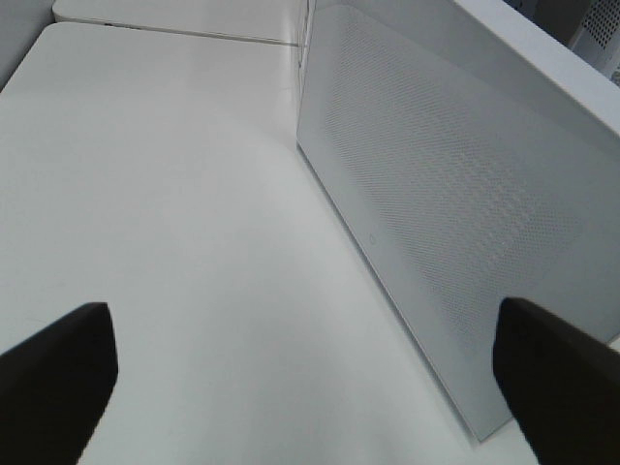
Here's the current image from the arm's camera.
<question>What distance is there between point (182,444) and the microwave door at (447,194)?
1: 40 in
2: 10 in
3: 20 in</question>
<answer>2</answer>
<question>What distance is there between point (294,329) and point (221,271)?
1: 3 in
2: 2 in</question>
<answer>1</answer>
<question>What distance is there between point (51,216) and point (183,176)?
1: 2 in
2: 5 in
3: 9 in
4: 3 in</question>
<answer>2</answer>
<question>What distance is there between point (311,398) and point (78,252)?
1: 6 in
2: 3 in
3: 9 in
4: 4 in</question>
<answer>3</answer>
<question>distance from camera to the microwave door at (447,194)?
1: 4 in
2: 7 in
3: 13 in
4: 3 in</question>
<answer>3</answer>
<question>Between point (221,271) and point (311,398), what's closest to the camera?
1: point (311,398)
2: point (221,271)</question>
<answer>1</answer>
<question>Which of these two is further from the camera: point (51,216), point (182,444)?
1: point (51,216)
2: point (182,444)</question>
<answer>1</answer>
